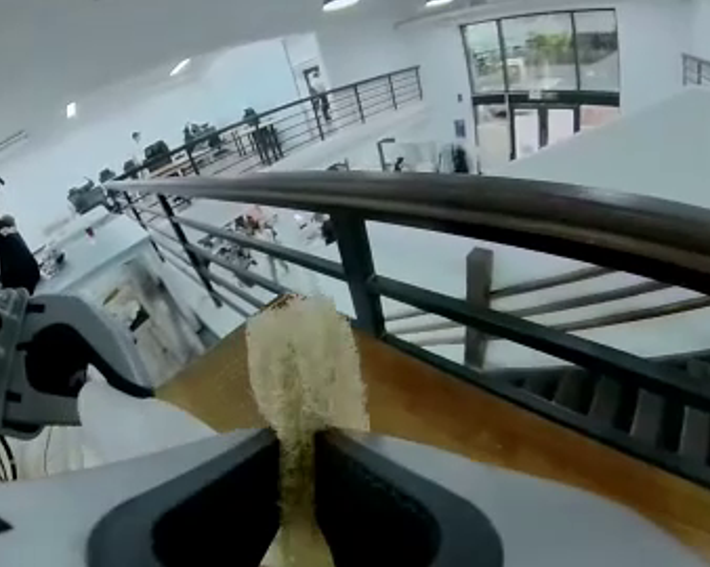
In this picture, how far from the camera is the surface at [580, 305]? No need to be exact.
Its depth is about 1.84 m.

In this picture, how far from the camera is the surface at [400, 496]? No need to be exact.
Its depth is about 0.07 m.

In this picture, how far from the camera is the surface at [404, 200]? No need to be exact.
Its depth is about 0.46 m.

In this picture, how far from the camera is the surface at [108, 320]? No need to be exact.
Its depth is about 0.17 m.

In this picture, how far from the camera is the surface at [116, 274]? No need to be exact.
Its depth is about 1.50 m.

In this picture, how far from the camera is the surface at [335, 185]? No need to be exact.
Its depth is about 0.55 m.

